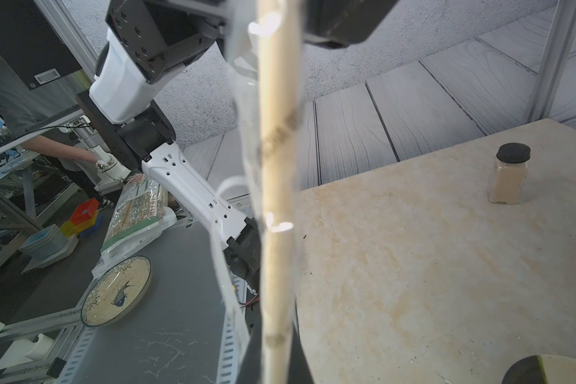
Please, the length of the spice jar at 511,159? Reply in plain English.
Around 10.8 cm, longest side.
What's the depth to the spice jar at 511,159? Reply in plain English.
Looks like 41.1 cm.
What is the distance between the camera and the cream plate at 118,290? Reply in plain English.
Maybe 59.3 cm.
